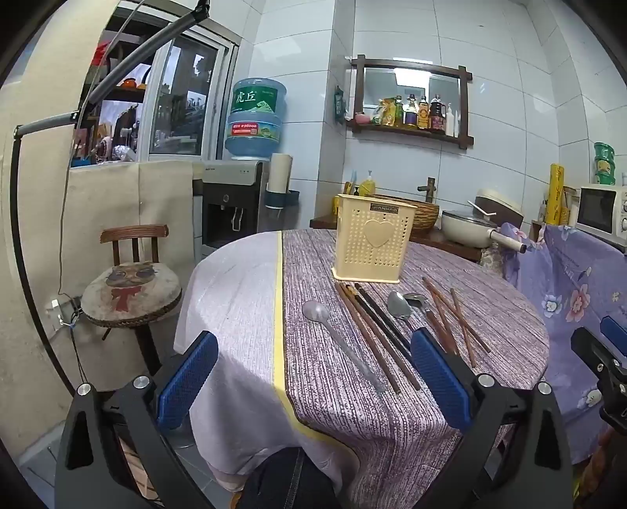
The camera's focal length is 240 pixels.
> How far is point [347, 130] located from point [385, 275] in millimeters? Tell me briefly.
The 3D distance between point [347, 130] and point [385, 275] comes to 1217mm.
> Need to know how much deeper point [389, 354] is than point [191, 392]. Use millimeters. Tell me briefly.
The extra depth of point [389, 354] over point [191, 392] is 173mm.
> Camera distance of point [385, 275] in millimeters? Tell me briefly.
The distance between the lens and point [385, 275] is 446mm.
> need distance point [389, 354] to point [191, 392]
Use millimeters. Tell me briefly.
Taking depth into account, point [389, 354] and point [191, 392] are 225mm apart.
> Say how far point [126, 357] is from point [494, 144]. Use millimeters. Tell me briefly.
Going straight from point [126, 357] to point [494, 144] covers 2144mm.
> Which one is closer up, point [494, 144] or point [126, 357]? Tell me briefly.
Between point [494, 144] and point [126, 357], the one that comes first in depth is point [126, 357].
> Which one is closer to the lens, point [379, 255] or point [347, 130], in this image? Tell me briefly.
Of point [347, 130] and point [379, 255], the one nearer the lens is point [379, 255].
